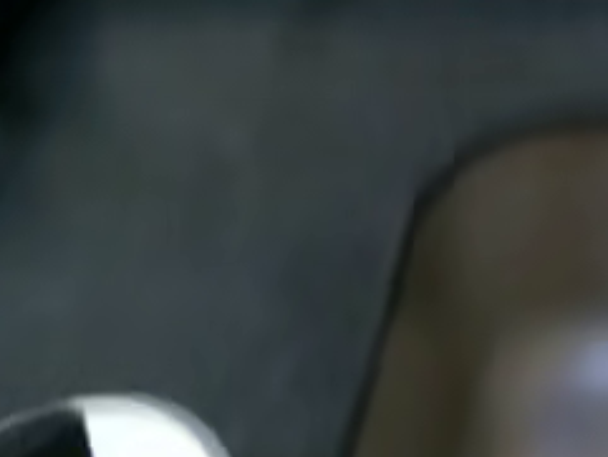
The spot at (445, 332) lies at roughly 33 cm from the camera.
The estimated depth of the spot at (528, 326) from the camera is 34 cm.
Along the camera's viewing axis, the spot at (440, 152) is 36 cm out.
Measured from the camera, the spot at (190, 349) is 32 cm away.
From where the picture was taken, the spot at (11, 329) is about 35 cm away.
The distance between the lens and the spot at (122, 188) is 39 cm.
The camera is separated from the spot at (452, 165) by 35 cm.
